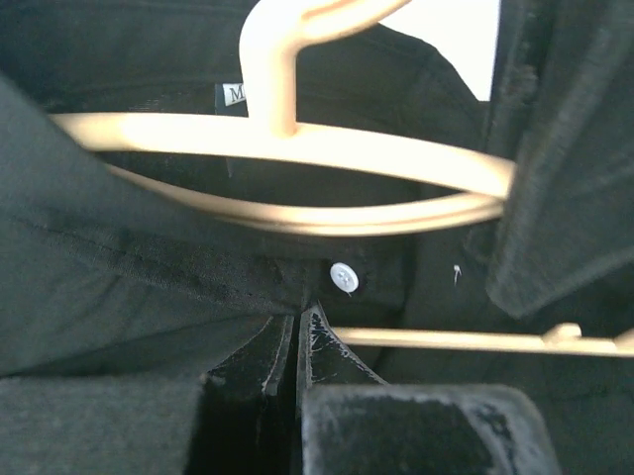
More than 20 centimetres between the camera and pixel <240, 298>? nope
How far is pixel <556, 28> from me, looking through this camera? Somewhere near 7 centimetres.
Which one's nearer, pixel <70, 355> or pixel <210, 274>? pixel <210, 274>
